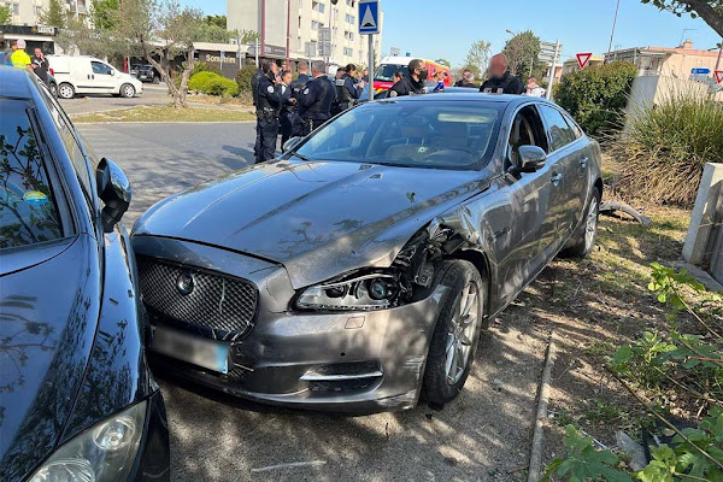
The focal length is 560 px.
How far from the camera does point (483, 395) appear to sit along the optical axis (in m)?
3.17

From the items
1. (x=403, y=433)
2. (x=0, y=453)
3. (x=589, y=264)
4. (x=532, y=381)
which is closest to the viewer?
(x=0, y=453)

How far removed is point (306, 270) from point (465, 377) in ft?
4.04

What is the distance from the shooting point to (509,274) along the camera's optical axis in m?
3.53

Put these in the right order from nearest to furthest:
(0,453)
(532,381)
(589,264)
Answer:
1. (0,453)
2. (532,381)
3. (589,264)

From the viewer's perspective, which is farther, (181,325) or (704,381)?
(704,381)

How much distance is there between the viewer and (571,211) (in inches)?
191

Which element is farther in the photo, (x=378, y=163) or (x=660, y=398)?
(x=378, y=163)

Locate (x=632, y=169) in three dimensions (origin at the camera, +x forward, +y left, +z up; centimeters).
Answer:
(898, -437, 116)

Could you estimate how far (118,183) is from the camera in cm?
262

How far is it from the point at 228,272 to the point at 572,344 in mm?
2556

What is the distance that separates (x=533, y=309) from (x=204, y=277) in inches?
112

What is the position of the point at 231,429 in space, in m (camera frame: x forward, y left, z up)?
(2.76, 0.64, -0.93)

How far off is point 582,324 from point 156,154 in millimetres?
8868

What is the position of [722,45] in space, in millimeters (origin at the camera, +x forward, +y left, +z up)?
(4777, -3098, 1681)

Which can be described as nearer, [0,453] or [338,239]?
[0,453]

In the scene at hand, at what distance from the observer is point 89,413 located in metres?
1.54

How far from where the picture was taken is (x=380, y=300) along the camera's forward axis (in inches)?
99.3

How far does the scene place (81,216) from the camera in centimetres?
224

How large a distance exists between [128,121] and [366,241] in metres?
15.8

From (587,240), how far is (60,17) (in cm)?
6365

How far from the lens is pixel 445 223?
2867mm

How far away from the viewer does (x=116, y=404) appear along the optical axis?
162 centimetres
